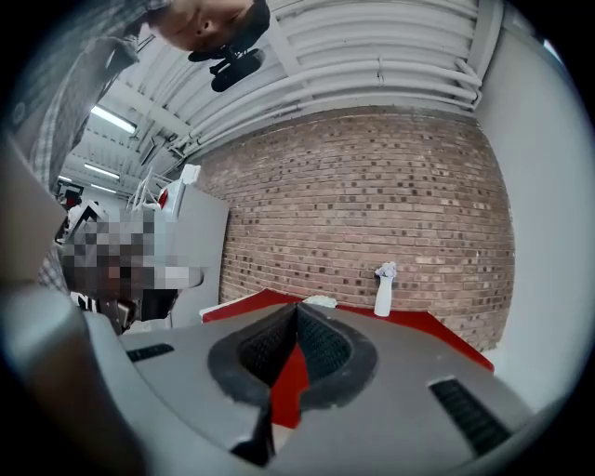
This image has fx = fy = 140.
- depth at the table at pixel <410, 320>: 23.2 inches.
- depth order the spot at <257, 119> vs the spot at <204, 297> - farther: The spot at <257, 119>.
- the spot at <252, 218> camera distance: 49.7 inches.
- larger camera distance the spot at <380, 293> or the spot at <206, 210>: The spot at <206, 210>.
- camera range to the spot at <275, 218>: 46.0 inches.
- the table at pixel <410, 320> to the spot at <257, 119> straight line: 85.4 inches.
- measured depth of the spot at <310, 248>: 40.3 inches.
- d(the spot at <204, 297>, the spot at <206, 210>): 30.8 inches.
